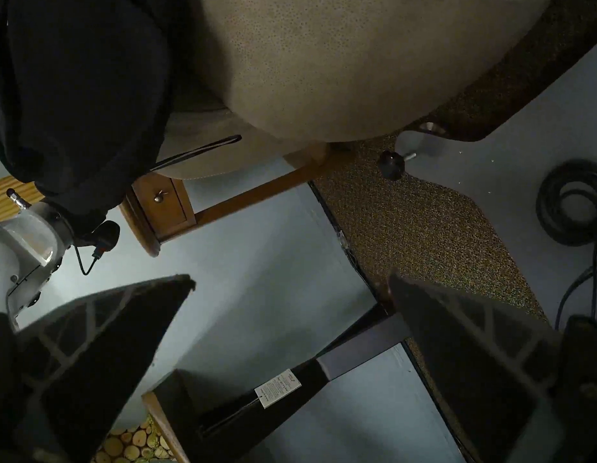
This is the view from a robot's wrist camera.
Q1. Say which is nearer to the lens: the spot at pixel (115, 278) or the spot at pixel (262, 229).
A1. The spot at pixel (115, 278).

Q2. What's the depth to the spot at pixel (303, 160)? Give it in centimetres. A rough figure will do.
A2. 97 centimeters.

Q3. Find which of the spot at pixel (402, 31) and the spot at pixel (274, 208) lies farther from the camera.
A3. The spot at pixel (274, 208).

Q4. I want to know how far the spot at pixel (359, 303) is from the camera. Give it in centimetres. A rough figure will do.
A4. 119 centimeters.

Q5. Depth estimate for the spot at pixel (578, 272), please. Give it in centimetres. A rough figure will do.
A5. 42 centimeters.

